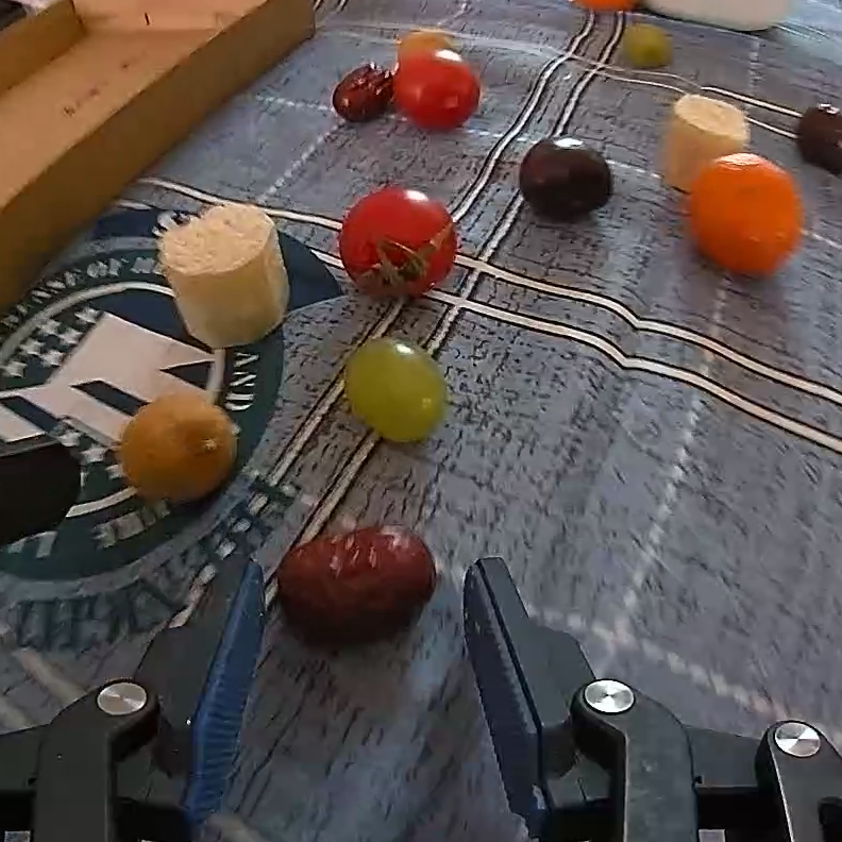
Prompt: I'd like to know the width of the red tomato near x=398, y=237.
Response: 31 mm

Prompt: Do you know how wide the green grape near x=392, y=386 is?
Response: 26 mm

Prompt: Range to the green grape near x=392, y=386?
Response: 148 mm

